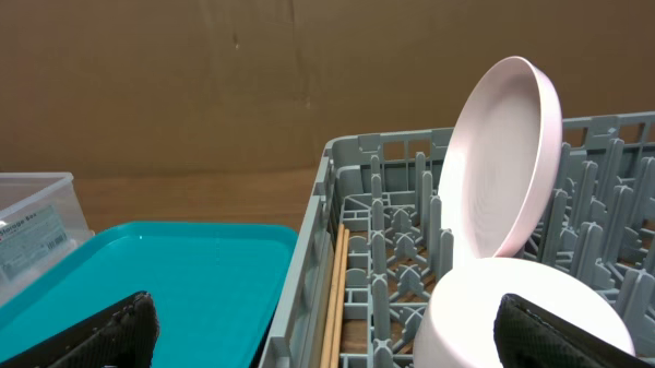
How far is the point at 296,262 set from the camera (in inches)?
9.81

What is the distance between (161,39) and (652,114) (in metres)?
0.706

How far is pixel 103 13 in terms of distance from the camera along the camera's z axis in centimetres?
59.0

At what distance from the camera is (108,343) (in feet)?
0.244

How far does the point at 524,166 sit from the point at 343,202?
25.4 centimetres

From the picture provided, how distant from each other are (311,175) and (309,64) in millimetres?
184

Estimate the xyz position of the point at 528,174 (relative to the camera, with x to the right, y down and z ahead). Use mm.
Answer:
(145, -7, 255)

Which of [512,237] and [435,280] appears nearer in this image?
[512,237]

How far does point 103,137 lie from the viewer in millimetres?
709

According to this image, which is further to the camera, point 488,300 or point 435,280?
point 435,280

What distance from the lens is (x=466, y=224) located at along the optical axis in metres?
0.335

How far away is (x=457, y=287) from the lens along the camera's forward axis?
215mm

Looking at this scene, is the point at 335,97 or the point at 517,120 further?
the point at 335,97

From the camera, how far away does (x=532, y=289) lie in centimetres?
20.5

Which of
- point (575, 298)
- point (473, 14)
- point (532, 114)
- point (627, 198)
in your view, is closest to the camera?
point (575, 298)

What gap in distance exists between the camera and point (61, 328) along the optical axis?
35.6 centimetres

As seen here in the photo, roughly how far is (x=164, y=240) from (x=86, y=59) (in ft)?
1.330

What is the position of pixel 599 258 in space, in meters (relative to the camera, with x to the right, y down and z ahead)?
(0.257, 0.070, 0.333)

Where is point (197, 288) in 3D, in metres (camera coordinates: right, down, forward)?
(-0.142, 0.114, 0.384)

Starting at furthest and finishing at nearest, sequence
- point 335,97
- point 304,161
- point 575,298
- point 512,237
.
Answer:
point 304,161, point 335,97, point 512,237, point 575,298

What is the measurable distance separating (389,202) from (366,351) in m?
0.216

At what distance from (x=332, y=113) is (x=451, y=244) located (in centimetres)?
37.6

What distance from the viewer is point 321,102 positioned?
23.40 inches
